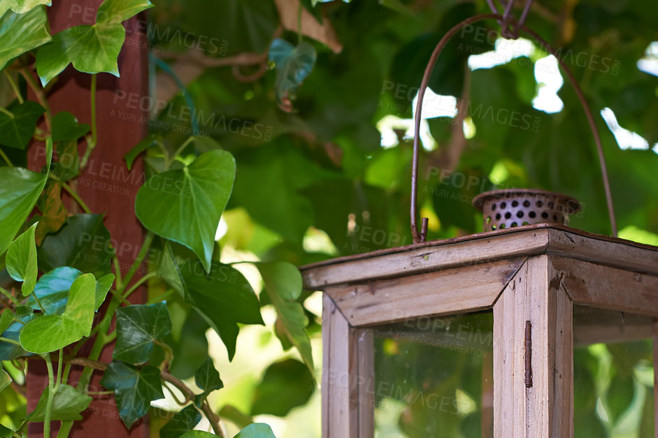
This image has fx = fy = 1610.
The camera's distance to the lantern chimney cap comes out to 34.3 inches.
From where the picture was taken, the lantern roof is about 32.3 inches away.
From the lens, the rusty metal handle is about 36.5 inches away.
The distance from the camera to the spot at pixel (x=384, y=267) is 34.4 inches.
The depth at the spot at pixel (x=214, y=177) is 31.5 inches.
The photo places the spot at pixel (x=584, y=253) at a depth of 32.8 inches.
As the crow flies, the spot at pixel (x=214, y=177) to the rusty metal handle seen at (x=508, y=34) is 8.9 inches.
